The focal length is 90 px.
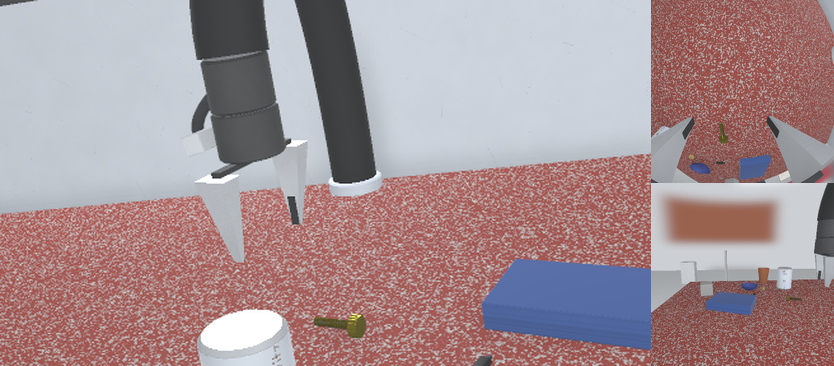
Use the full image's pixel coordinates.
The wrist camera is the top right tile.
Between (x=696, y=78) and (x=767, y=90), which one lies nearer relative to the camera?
(x=696, y=78)

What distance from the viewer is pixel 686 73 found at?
0.566ft

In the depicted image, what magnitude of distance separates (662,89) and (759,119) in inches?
10.54

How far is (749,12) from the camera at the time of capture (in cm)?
15.5

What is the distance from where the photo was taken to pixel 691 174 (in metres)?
0.286

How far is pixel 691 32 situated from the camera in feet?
0.492

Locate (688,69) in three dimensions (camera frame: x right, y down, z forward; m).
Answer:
(-0.118, -0.049, 0.171)

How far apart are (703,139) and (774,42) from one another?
1.038 ft

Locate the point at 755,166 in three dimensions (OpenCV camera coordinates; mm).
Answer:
(57, 270, 249)

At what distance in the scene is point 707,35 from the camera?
15.8 cm

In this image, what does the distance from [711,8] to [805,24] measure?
0.262 meters

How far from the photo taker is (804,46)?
193mm

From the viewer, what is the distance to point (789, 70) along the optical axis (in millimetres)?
204

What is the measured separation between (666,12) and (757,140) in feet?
1.518

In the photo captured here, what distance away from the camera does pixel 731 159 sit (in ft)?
0.856

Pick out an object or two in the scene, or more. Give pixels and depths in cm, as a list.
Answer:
- bowl [700,168]: 26.0 cm
- plug [720,162]: 25.2 cm
- nut [691,156]: 22.8 cm
- bolt [723,137]: 20.9 cm
- box [754,166]: 24.8 cm

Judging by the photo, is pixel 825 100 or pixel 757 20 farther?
pixel 825 100
